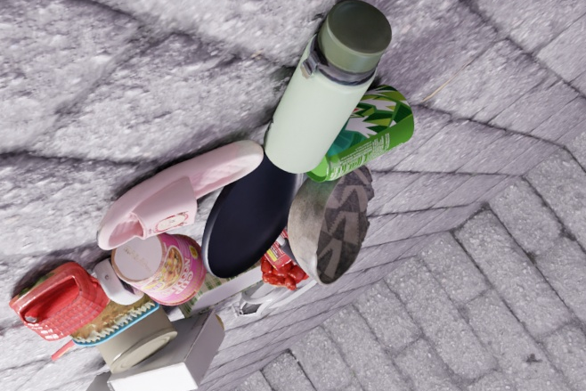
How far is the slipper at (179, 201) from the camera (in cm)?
93.5
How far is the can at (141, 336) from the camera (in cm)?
133.9
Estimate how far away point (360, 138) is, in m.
1.01
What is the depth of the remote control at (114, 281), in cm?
107.0
